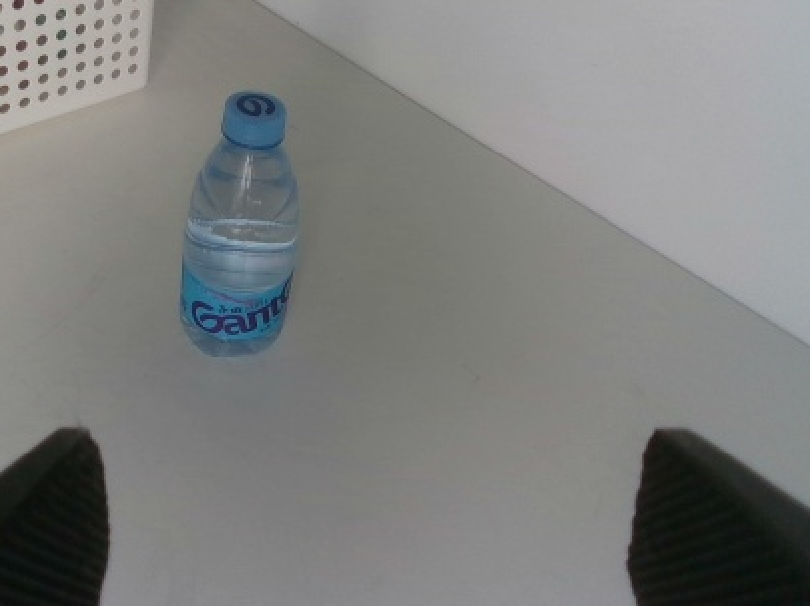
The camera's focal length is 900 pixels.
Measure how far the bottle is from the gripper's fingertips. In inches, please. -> It's 13.8 in.
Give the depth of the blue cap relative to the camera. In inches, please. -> 17.8 in.
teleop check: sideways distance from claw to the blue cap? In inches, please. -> About 1.7 in to the left.
